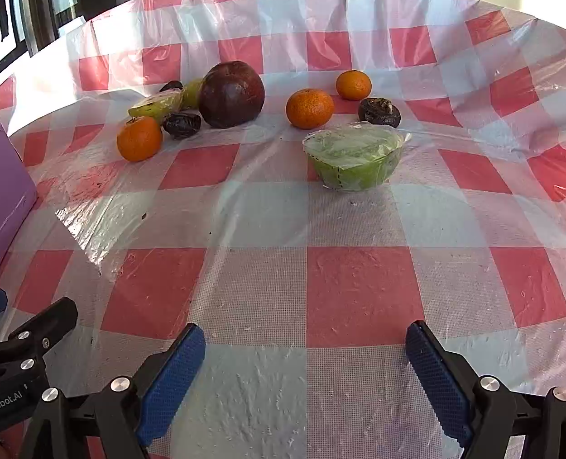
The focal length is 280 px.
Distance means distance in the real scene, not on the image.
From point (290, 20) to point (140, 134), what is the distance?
226 millimetres

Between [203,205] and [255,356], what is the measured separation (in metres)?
0.106

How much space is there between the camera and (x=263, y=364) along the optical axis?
10.9 cm

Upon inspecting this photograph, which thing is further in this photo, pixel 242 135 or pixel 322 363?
pixel 242 135

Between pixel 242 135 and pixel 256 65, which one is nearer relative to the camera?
pixel 242 135

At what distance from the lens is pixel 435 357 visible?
7.6 centimetres

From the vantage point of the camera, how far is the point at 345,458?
0.257ft

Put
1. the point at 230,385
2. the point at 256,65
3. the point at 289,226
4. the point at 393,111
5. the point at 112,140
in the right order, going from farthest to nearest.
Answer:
1. the point at 256,65
2. the point at 112,140
3. the point at 393,111
4. the point at 289,226
5. the point at 230,385

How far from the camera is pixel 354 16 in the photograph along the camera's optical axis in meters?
0.262

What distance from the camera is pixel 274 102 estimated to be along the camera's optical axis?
0.285 m

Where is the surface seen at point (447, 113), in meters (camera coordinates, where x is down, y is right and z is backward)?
(-0.140, 0.186, -0.265)

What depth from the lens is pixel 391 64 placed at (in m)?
0.293

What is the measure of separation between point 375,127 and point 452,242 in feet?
0.281

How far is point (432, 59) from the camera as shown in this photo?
268mm

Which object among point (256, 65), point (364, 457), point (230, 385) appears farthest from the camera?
point (256, 65)

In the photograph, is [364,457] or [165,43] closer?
[364,457]

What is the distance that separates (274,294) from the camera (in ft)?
0.433

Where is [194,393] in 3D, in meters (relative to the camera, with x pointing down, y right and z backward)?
(0.069, -0.040, -0.101)

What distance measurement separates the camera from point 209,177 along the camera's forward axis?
0.200 metres

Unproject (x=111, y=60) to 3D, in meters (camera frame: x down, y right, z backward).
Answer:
(-0.240, -0.243, -0.281)

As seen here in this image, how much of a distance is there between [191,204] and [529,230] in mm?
242

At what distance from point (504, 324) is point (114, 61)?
0.487 metres

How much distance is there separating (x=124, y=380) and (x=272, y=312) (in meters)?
0.074
